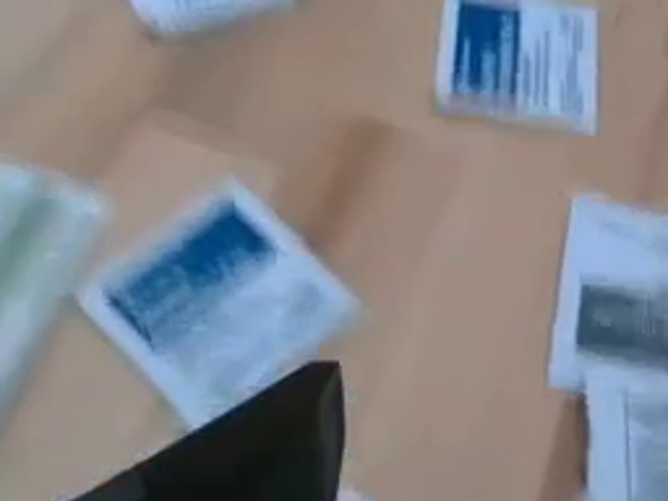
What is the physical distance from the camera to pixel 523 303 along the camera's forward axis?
0.219 meters

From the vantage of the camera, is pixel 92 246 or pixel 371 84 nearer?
pixel 92 246

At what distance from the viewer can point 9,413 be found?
8.16 inches

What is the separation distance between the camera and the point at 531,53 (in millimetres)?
256

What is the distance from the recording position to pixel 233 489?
0.242ft

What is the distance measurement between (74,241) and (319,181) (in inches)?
2.49

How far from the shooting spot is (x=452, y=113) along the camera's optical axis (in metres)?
0.246

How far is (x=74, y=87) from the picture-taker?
0.813 ft

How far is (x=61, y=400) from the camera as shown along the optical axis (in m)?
0.209

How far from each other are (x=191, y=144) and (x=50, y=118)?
3.7cm

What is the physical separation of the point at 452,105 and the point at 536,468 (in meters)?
0.108

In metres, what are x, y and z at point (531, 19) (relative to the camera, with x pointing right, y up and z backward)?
(0.063, 0.073, -0.262)

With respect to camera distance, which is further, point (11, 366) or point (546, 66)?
point (546, 66)

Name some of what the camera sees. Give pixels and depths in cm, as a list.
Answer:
- grey-print packet (645, 293): 21.9 cm

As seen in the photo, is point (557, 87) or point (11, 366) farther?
point (557, 87)

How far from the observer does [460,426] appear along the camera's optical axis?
0.205 m

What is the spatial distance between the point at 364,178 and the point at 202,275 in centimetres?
5.0

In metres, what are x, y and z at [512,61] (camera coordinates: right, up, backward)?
(0.055, 0.058, -0.254)
